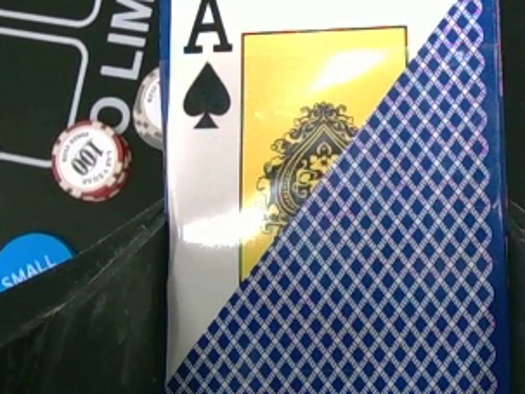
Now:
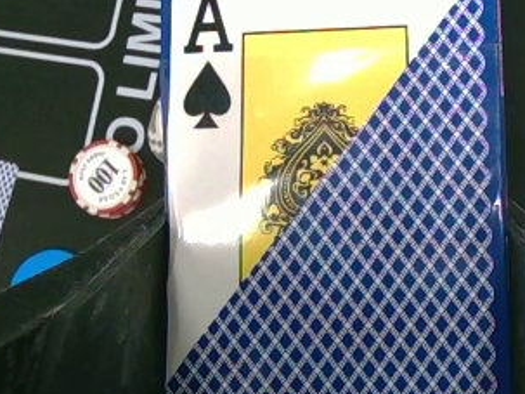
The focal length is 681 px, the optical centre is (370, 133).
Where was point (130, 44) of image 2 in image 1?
[115, 22]
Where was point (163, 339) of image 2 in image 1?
on the gripper
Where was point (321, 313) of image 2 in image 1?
moved
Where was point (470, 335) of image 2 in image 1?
on the gripper
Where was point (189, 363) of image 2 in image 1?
on the gripper
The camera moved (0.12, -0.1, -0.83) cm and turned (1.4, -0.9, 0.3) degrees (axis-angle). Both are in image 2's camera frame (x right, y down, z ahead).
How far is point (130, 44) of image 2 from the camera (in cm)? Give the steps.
Same point in image 1: (115, 22)
Lens distortion: small
Without the rotation = (115, 22) rotated by (-1.4, 0.9, -0.3) degrees = (127, 41)
Parallax in x = 127 − 130 = -3 px, too small to triangulate
Estimated depth ≈ 38.4 cm
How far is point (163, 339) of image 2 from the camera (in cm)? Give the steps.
Same point in image 1: it moves with the camera, so can't triangulate
Estimated depth ≈ 9.4 cm
